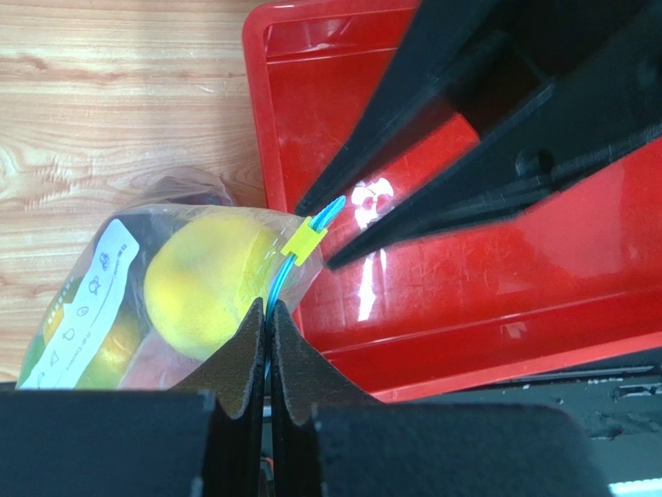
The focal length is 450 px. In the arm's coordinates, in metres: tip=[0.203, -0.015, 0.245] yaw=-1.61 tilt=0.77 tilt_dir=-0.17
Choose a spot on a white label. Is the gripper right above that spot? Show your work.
White label: pixel (92, 309)
Where the gripper would land: (235, 243)
Gap right in the picture ≈ -0.082 m
Gap up in the picture ≈ -0.022 m
Picture right, in the arm's axes = (cos(yaw), sin(yaw)) = (cos(-1.61), sin(-1.61)) = (-0.039, -0.999)
Picture up, in the arm's axes = (-sin(yaw), cos(yaw)) = (0.999, -0.039)
Move = gap right × picture right + gap up × picture up = -0.082 × (-0.039, -0.999) + (-0.022) × (0.999, -0.039) = (-0.019, 0.083) m
New position = tip + move = (0.203, -0.015) + (-0.019, 0.083) = (0.184, 0.068) m
Length of the move = √((-0.019)² + 0.083²) = 0.085 m
Lined up (within 0.02 m)? 0.085 ≥ 0.02, so no
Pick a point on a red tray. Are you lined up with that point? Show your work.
Red tray: pixel (552, 290)
Where the gripper would land: (235, 243)
Gap right in the picture ≈ 0.306 m
Gap up in the picture ≈ -0.046 m
Picture right, in the arm's axes = (cos(yaw), sin(yaw)) = (cos(-1.61), sin(-1.61)) = (-0.039, -0.999)
Picture up, in the arm's axes = (-sin(yaw), cos(yaw)) = (0.999, -0.039)
Move = gap right × picture right + gap up × picture up = 0.306 × (-0.039, -0.999) + (-0.046) × (0.999, -0.039) = (-0.058, -0.304) m
New position = tip + move = (0.203, -0.015) + (-0.058, -0.304) = (0.145, -0.319) m
Length of the move = √((-0.058)² + (-0.304)²) = 0.309 m
Lined up (within 0.02 m)? 0.309 ≥ 0.02, so no
